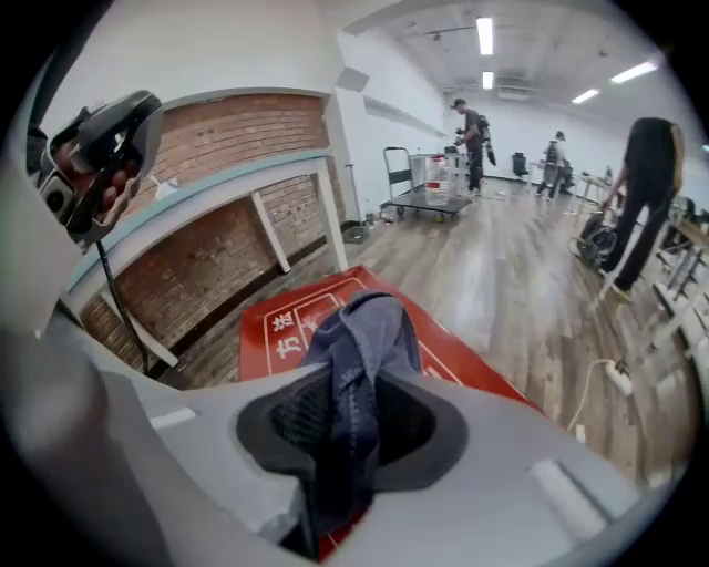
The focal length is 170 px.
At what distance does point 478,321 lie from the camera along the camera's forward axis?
69.1 centimetres

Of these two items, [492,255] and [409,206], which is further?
[409,206]

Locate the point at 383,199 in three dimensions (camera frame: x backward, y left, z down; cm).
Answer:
(-235.3, -41.4, -128.5)

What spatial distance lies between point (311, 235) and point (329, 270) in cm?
51.2

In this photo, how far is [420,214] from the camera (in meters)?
1.935

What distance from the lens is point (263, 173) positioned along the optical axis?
0.401 metres

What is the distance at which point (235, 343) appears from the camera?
841 millimetres

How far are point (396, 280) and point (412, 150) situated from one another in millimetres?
3210

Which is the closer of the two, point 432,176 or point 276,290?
point 276,290

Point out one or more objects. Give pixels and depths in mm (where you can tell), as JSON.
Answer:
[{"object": "brick wall", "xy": [221, 138]}, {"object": "cart", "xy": [427, 195], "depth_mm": 1621}]

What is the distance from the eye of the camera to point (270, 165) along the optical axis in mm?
395

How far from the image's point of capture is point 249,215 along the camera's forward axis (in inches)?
41.11

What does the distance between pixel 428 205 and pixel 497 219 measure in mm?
884

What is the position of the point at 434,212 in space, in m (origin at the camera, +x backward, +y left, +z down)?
(-1.937, -1.004, -0.935)

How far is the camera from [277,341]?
15.5 cm

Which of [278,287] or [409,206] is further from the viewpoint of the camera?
[409,206]

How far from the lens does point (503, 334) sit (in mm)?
600

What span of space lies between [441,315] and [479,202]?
2.473 m
